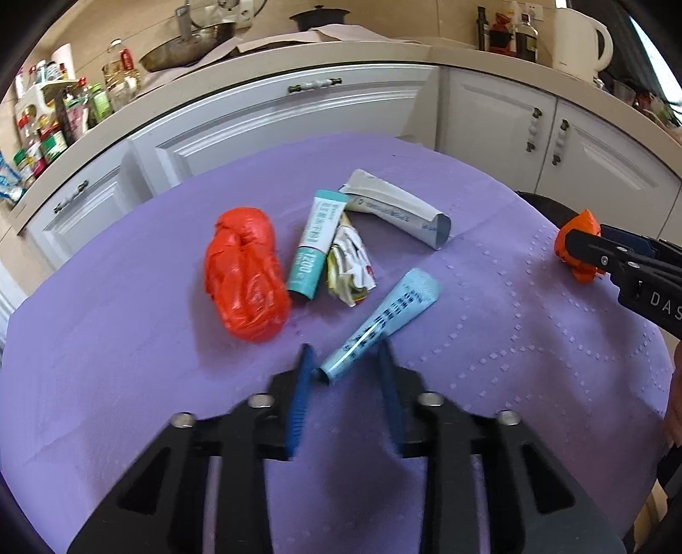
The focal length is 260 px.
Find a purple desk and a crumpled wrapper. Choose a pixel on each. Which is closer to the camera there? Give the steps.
Purple desk: pixel (127, 298), depth: about 16.7 cm
Crumpled wrapper: pixel (349, 269), depth: about 14.0 cm
Comparison: 14.0 < 16.7
Answer: crumpled wrapper
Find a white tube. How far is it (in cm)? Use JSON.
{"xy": [398, 211], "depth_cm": 16.2}
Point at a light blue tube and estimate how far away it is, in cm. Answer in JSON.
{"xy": [383, 315], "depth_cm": 12.6}
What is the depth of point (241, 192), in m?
0.248
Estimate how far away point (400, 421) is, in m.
0.071
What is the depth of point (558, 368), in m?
0.103
